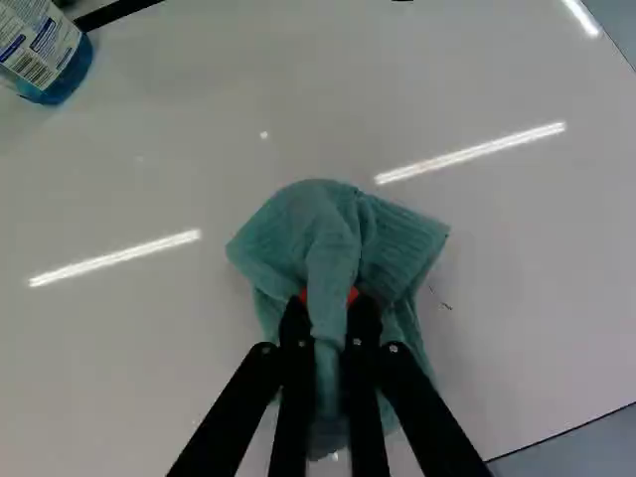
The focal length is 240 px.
Prompt: Please tell me the depth of the green towel at (309, 225) as seen from the camera.
Response: 17.8 centimetres.

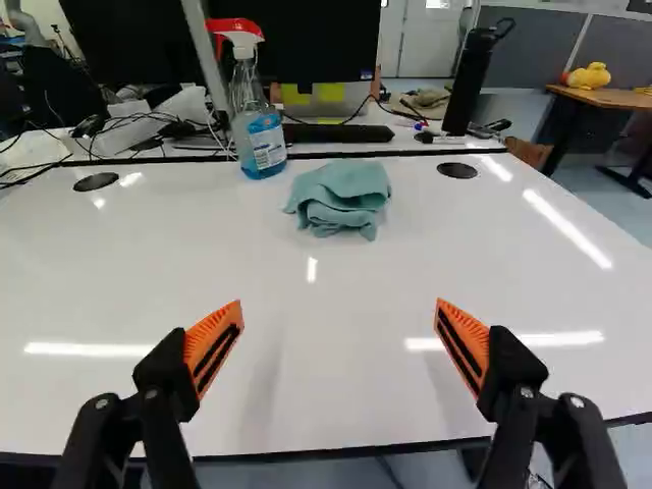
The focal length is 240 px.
Prompt: Please tell me the depth of the tall black flask at (473, 83) as seen from the camera.
Response: 64.5 centimetres.

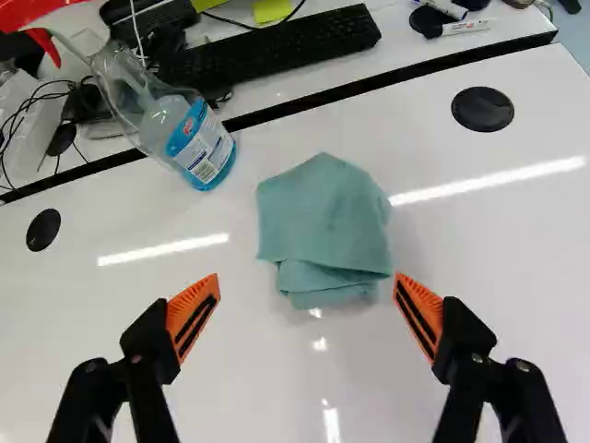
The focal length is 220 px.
Prompt: Please tell me the depth of the crumpled green cloth towel at (322, 222) as seen from the camera.
Response: 27.4 centimetres.

